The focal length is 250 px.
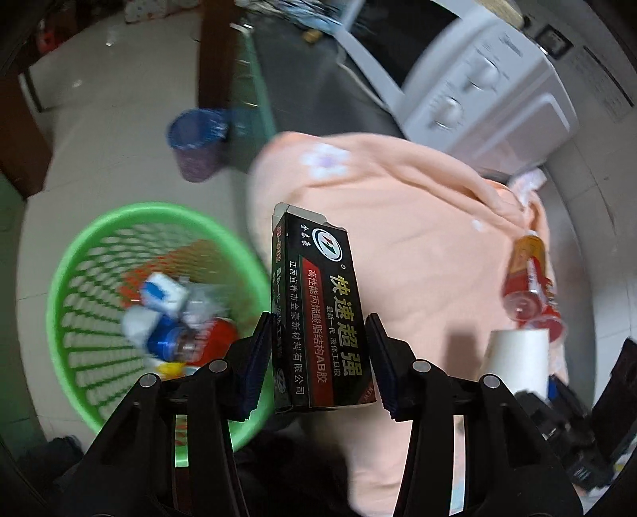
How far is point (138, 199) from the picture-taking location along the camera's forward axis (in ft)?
2.834

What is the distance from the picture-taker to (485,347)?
248mm

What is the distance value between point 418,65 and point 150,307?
511 millimetres

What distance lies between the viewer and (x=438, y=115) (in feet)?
0.808

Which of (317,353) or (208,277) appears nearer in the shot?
(317,353)

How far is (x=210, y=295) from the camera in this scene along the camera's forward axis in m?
0.355

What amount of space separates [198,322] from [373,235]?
286 millimetres

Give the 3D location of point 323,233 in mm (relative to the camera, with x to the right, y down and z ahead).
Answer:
(1, -13, 138)

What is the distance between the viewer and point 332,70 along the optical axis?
0.350m

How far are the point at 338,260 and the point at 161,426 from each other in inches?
4.38

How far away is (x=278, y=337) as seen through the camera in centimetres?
10.0

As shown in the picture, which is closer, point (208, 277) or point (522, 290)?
point (522, 290)

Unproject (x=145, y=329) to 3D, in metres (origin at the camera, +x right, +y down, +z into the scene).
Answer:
(-0.249, 0.104, 0.272)

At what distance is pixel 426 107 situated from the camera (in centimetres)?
26.0

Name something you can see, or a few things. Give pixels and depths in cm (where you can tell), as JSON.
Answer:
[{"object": "peach blanket", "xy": [418, 246], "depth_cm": 25.4}, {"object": "white microwave", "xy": [477, 79], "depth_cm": 17.7}, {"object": "black glue box", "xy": [318, 310], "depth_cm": 10.7}, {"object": "green mesh basket", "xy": [79, 254]}, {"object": "blue cup-shaped bin", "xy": [197, 143]}]

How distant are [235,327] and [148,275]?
161 millimetres

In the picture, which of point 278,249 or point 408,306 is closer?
point 278,249

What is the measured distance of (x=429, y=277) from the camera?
24.6 cm
